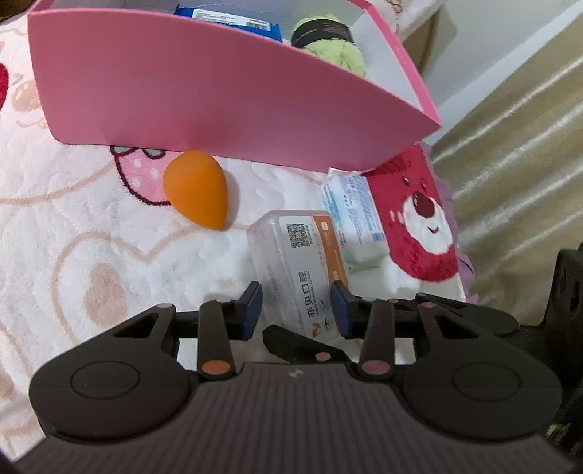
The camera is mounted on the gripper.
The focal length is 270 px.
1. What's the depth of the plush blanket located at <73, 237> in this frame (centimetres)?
12.4 centimetres
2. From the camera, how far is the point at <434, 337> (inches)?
2.7 inches
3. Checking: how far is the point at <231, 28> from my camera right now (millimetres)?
94 millimetres
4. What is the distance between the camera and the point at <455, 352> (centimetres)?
5.8 centimetres
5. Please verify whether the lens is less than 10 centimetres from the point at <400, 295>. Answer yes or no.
No
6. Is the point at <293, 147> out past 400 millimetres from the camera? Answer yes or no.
No
